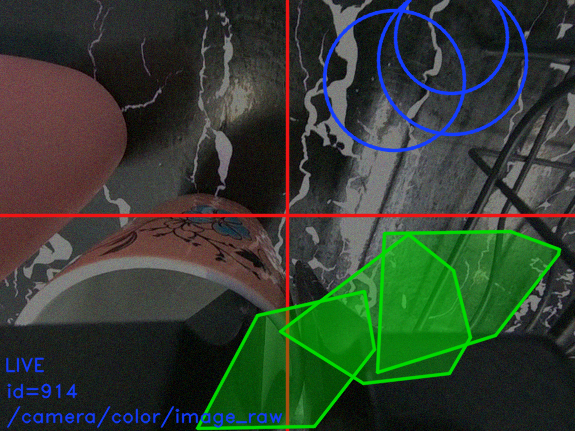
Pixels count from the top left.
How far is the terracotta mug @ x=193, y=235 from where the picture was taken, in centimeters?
Its depth is about 10.6 cm.
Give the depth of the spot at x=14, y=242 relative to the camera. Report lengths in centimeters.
10.3 cm, roughly.
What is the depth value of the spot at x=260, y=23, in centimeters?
Roughly 14.8 cm.
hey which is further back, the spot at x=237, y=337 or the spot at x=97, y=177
Probably the spot at x=97, y=177.
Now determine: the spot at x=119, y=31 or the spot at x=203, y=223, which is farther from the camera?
The spot at x=119, y=31 lies farther out.
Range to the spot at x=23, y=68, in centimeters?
The camera is 12.3 cm from the spot at x=23, y=68.
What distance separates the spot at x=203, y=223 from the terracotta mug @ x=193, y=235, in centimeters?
The distance is about 1.5 cm.
